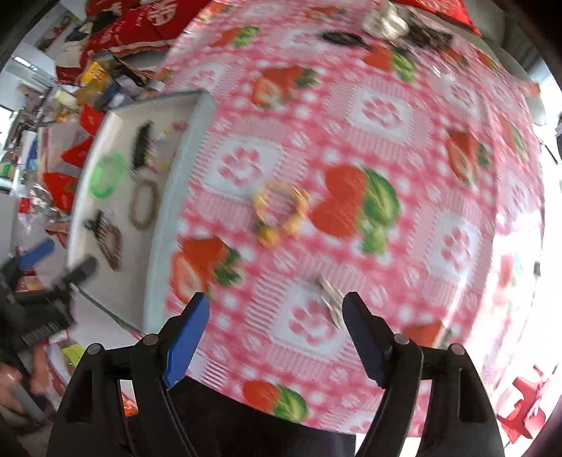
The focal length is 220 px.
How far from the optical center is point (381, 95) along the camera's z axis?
199 mm

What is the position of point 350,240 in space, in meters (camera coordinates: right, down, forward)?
(0.071, 0.001, 0.198)

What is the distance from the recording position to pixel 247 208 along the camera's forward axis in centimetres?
21.6

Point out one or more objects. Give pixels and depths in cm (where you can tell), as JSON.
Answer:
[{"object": "tray", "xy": [176, 197], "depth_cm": 20.8}, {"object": "yellow bracelet", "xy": [281, 211]}, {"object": "small silver clip", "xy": [330, 299], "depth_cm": 19.7}]

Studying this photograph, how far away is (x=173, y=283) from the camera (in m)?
0.227

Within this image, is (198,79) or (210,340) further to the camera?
(198,79)

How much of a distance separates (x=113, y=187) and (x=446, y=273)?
43.8cm

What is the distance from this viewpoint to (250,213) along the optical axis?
0.707 feet

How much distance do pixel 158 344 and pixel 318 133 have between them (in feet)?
0.751

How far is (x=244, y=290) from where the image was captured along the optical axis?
21.3cm

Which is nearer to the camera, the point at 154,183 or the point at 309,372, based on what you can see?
the point at 309,372

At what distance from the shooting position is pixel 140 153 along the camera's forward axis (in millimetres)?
235

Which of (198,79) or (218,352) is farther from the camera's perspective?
(198,79)

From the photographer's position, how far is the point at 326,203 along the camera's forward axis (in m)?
0.204

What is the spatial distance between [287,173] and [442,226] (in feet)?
0.583

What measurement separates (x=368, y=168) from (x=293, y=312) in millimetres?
164

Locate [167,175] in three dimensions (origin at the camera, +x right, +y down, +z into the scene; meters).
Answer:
(-0.130, -0.078, 0.230)

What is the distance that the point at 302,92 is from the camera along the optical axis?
0.215m
